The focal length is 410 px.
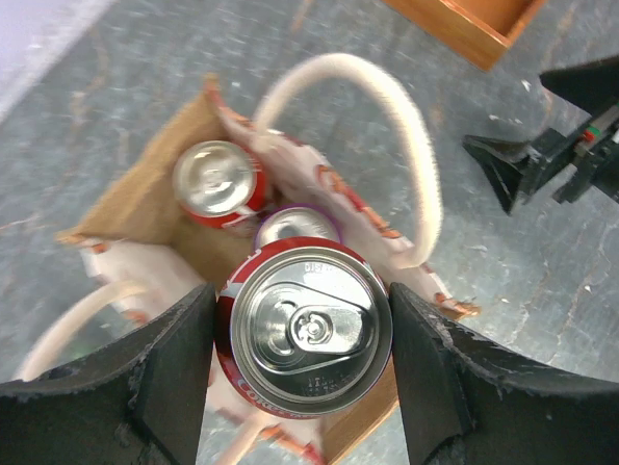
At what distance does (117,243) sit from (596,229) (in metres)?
0.420

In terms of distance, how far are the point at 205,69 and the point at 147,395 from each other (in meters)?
0.390

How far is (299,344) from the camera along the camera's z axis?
128 mm

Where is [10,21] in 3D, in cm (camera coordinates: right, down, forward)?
(-26.6, -18.8, 35.8)

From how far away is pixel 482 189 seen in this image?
390 mm

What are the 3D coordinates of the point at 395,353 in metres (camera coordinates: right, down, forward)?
(0.029, 0.040, 0.134)

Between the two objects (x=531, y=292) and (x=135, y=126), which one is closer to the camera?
(x=531, y=292)

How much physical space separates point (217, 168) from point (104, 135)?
0.194 meters

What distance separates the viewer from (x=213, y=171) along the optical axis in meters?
0.282

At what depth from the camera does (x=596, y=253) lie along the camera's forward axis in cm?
38.1

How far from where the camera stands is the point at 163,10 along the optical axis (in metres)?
0.416

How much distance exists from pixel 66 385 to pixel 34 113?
0.446 m

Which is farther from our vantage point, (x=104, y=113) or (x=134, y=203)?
(x=104, y=113)

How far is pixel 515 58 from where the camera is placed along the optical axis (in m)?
0.402

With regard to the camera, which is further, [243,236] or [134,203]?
[243,236]

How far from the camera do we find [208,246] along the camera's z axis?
387 millimetres

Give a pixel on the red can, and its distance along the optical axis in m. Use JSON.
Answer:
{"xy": [311, 325], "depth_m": 0.129}

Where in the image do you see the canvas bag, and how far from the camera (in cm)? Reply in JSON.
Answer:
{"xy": [136, 194], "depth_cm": 26.8}

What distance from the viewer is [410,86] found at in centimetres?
40.2
